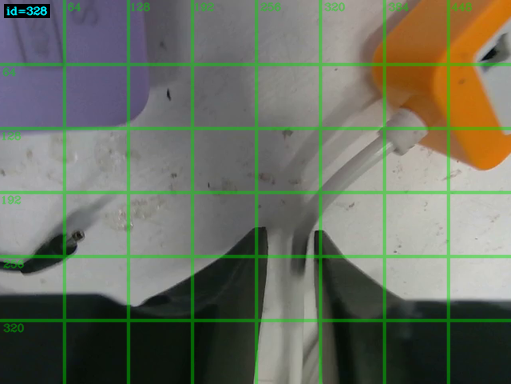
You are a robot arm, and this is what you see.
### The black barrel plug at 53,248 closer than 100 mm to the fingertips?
yes

